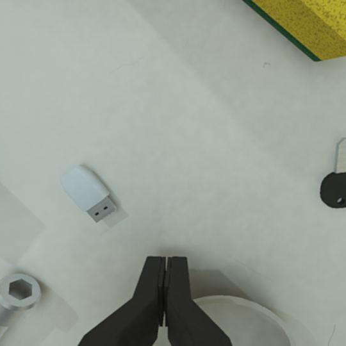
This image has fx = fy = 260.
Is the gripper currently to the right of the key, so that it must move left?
no
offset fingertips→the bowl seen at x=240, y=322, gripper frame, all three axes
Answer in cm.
4.6 centimeters right / 4.8 centimeters down / 1.6 centimeters forward
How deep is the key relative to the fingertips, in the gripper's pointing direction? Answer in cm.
1.5 centimeters
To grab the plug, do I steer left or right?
left
